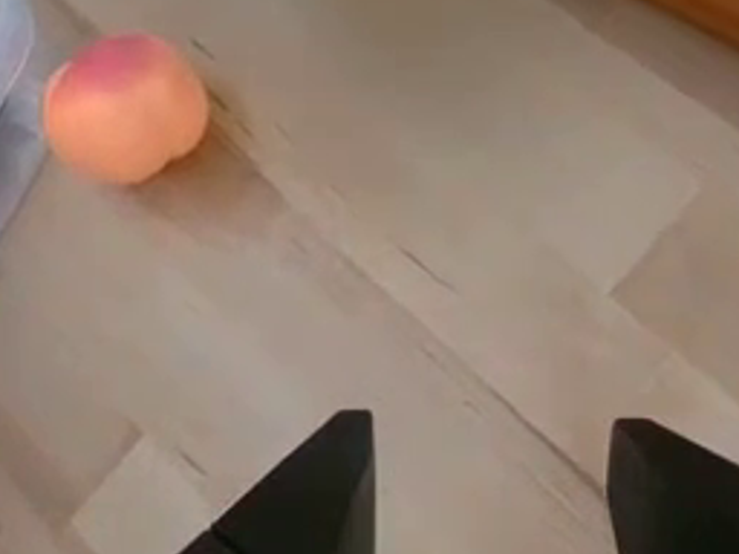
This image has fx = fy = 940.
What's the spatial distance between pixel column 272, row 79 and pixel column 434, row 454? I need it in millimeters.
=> 146 millimeters
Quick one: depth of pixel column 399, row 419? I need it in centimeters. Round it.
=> 31 centimeters
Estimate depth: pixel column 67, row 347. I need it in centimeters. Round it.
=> 34 centimeters
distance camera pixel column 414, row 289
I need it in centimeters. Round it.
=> 31 centimeters
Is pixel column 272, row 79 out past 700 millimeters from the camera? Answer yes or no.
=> No
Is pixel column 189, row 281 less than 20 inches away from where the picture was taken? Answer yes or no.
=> Yes
